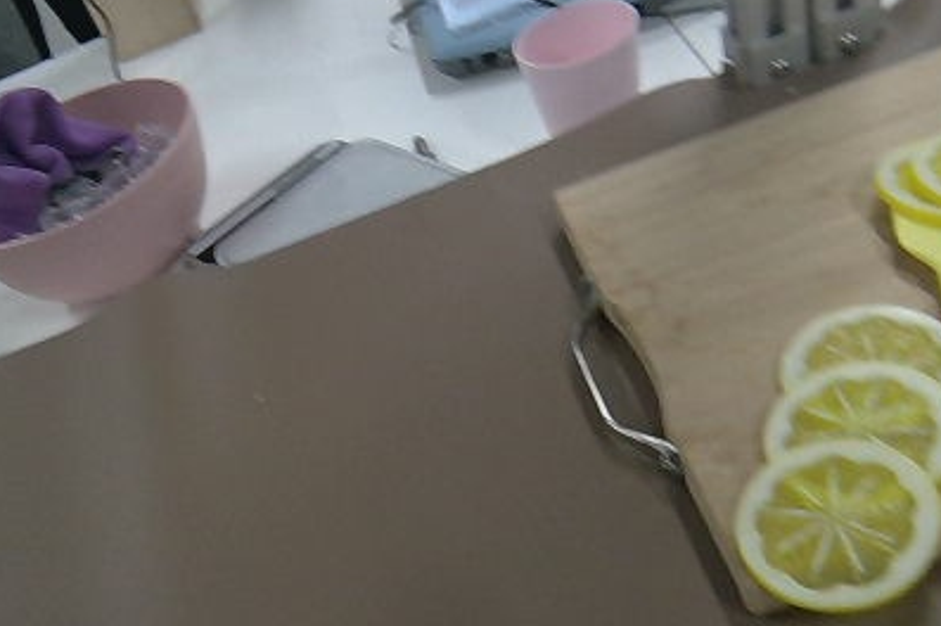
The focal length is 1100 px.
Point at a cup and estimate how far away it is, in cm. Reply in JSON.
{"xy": [574, 55], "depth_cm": 70.7}
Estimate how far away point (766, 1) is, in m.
0.507
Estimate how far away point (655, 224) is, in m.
0.465
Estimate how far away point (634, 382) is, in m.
0.430
